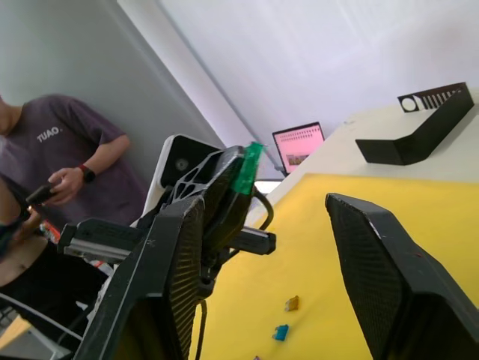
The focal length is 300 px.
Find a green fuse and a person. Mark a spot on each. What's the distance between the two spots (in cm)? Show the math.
Green fuse: pixel (247, 167), depth ≈ 11.7 cm
Person: pixel (45, 164), depth ≈ 107.1 cm
Gap in the image plane ≈ 71.3 cm
Depth gap = 107.1 − 11.7 = 95.4 cm
Total distance = √(gap in the image plane² + depth gap²) = √(71.3² + 95.4²) = 119.1 cm
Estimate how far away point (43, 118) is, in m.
1.074
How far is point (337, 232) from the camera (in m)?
0.099
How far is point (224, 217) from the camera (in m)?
0.123
